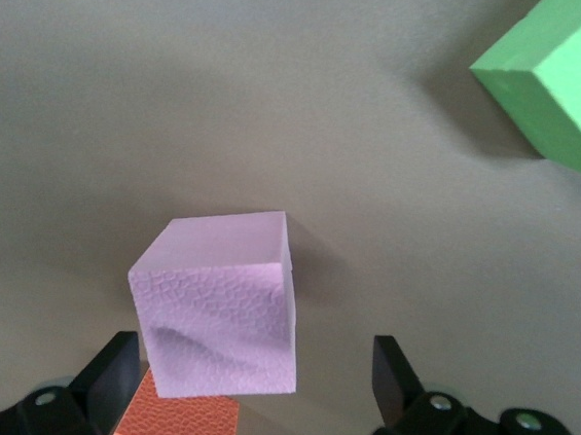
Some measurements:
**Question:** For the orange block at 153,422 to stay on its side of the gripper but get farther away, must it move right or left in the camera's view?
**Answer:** Left.

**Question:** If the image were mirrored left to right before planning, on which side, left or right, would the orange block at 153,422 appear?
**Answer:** Right.

